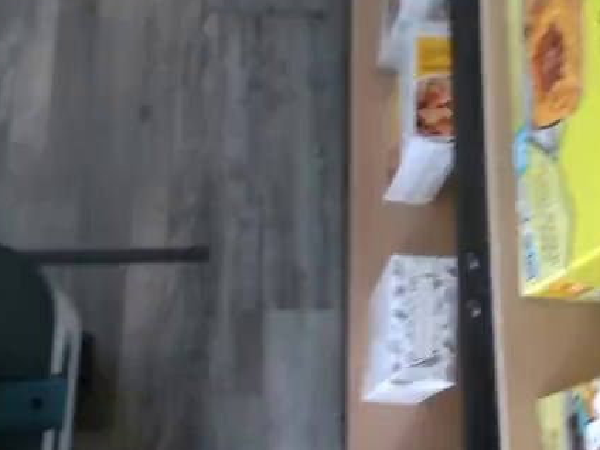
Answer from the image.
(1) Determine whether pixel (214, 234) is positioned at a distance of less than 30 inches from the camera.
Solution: no
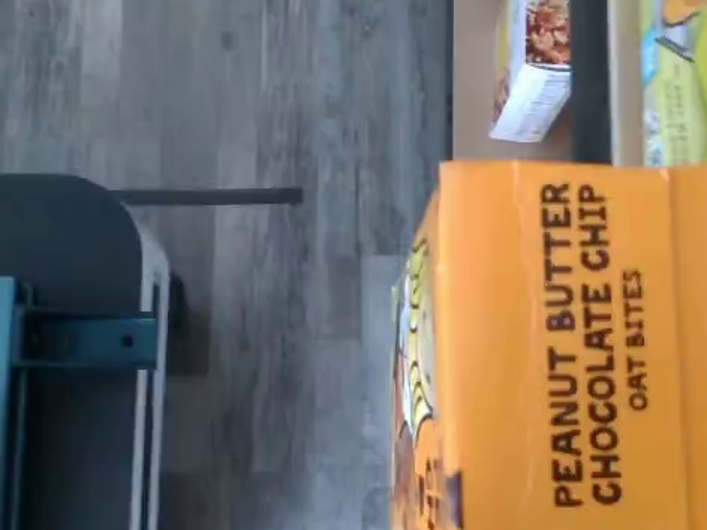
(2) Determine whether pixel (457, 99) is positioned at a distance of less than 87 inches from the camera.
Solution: yes
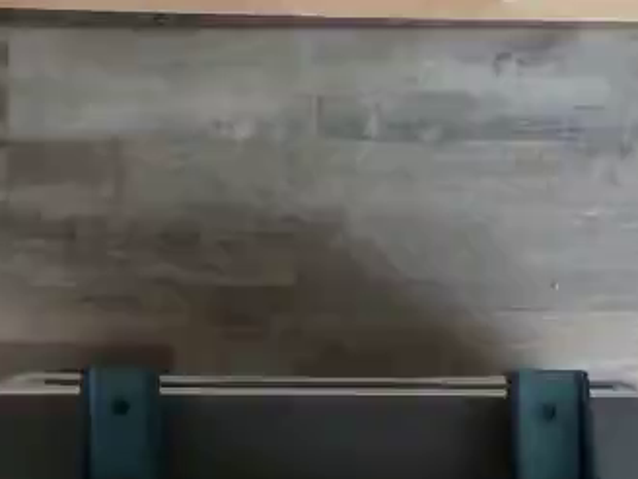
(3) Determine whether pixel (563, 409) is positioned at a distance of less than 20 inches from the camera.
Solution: no
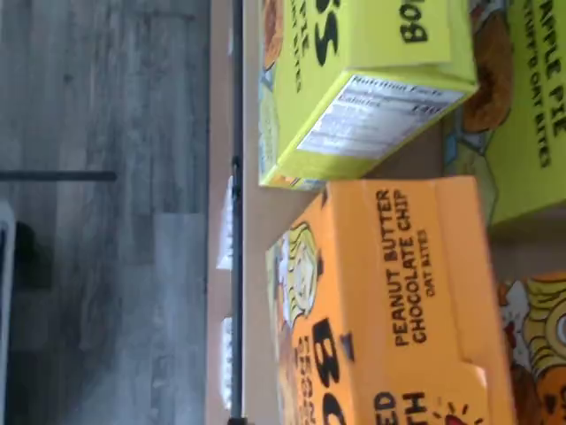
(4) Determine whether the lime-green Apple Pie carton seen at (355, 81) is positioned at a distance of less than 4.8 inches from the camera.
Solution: no
